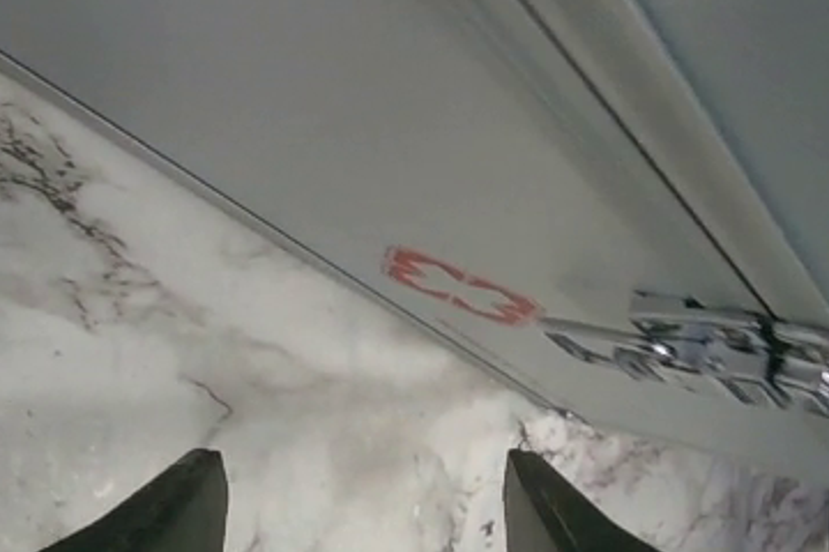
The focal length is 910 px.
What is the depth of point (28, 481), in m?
0.179
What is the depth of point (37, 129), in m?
0.168
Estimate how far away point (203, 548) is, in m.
0.134
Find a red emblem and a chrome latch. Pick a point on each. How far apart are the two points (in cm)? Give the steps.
Red emblem: at (415, 270), depth: about 18.4 cm
Chrome latch: at (749, 357), depth: about 13.5 cm
Offset across the image: about 5.3 cm
Depth offset = 18.4 - 13.5 = 4.9 cm
Straight-line distance = sqrt(offset across the image^2 + depth offset^2) = sqrt(5.3^2 + 4.9^2) = 7.2 cm
